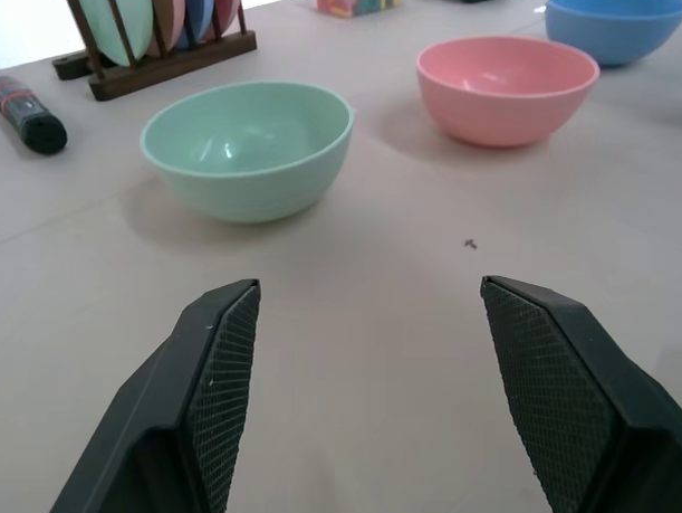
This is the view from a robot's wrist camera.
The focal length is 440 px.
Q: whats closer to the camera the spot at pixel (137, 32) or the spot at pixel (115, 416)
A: It's the spot at pixel (115, 416).
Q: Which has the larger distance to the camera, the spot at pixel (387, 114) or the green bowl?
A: The spot at pixel (387, 114) is farther.
